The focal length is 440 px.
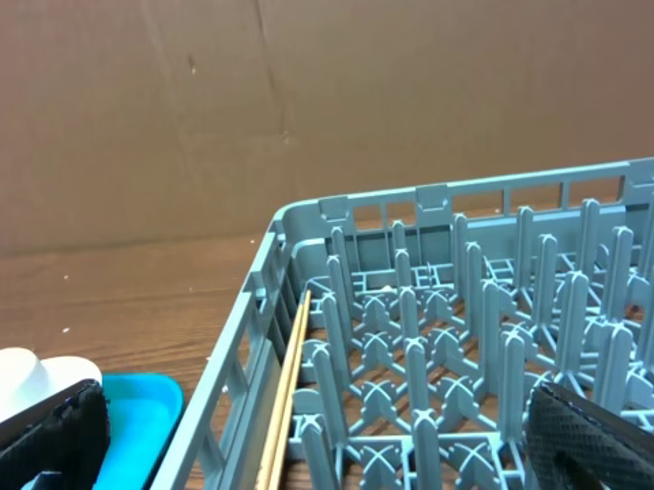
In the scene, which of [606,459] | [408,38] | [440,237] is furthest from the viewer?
[408,38]

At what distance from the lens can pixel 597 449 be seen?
7.3cm

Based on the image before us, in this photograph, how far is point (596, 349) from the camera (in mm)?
337

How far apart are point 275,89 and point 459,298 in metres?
0.347

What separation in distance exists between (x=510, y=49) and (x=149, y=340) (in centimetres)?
52.0

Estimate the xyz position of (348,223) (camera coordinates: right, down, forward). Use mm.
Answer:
(20, -21, 437)

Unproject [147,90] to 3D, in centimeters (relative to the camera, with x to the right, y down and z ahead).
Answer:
(-24.0, -20.7, 58.2)

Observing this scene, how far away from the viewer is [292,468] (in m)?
0.283

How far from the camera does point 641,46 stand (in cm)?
50.4

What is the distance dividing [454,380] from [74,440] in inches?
11.45

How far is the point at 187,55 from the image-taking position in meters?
0.556

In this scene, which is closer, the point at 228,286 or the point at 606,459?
the point at 606,459

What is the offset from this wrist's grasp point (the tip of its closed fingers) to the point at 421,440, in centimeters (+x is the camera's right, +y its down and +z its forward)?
(5.2, 6.9, 14.0)

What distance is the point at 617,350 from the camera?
0.244 metres

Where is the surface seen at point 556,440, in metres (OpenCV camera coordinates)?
(0.044, 0.037, 0.085)

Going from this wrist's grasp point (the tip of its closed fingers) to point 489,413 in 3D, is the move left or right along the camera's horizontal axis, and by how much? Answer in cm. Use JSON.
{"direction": "right", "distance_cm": 12.0}

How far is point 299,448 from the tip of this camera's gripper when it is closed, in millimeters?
215

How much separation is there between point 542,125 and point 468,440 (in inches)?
16.57

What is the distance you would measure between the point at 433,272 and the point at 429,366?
0.115 metres

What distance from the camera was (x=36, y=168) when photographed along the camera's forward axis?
2.148 feet

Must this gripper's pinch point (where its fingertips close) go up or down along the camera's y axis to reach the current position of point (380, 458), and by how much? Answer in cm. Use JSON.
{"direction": "down", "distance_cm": 9.7}

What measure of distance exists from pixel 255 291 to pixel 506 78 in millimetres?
413

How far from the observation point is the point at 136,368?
1.359 feet

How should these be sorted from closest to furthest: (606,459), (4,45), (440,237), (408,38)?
(606,459)
(440,237)
(408,38)
(4,45)

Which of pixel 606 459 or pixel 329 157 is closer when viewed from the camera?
pixel 606 459

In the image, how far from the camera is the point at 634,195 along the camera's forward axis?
0.397 meters
